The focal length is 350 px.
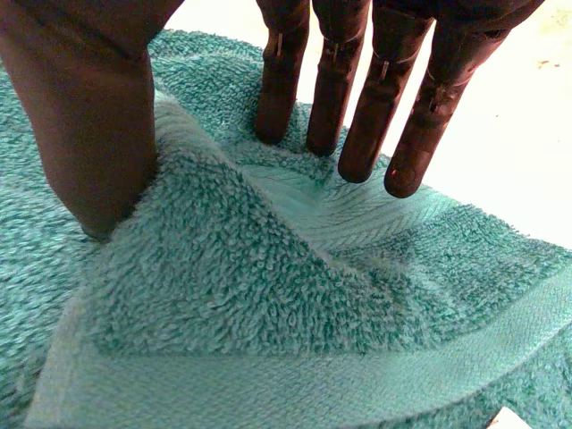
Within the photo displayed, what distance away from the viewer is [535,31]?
1.653ft

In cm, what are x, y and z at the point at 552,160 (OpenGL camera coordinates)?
(37.7, 7.1, -48.7)

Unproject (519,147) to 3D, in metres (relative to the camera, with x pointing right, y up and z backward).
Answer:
(0.341, 0.093, -0.502)

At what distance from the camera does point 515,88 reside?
1.774ft

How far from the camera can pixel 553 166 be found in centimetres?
45.7

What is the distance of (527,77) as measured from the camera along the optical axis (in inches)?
20.82

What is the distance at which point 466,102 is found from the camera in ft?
1.88

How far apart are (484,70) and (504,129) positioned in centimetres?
10.1

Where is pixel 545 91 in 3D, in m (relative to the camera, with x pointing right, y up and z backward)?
(0.398, 0.182, -0.528)

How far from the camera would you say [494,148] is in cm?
43.3

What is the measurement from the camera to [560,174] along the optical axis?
0.43 m

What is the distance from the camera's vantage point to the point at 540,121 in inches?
21.46

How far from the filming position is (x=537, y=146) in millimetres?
553
